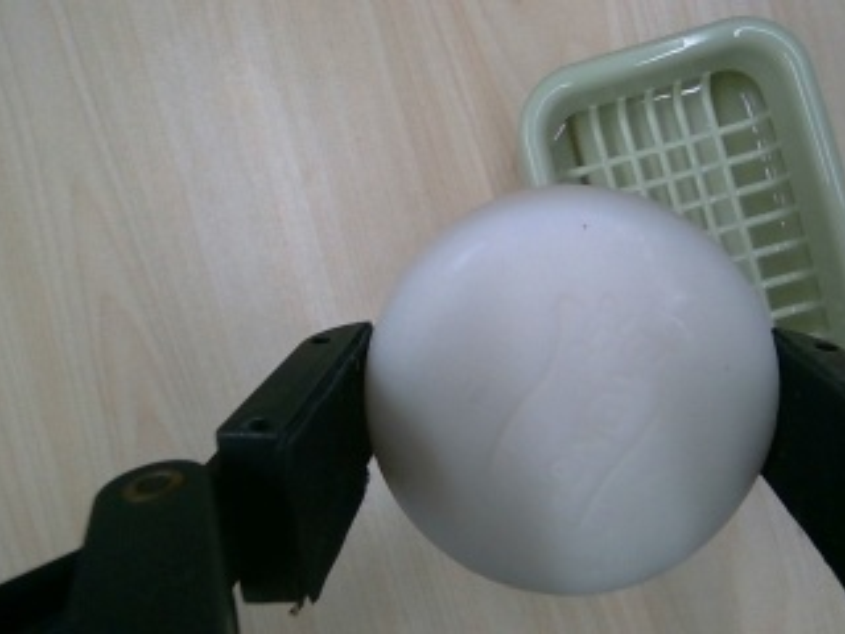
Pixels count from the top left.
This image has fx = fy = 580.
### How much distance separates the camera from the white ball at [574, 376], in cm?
7.7 centimeters from the camera.

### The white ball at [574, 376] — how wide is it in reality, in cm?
Somewhere near 6.0 centimeters.

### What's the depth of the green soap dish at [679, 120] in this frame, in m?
Around 0.174 meters.

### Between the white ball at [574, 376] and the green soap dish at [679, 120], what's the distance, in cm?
About 12.6 centimeters.

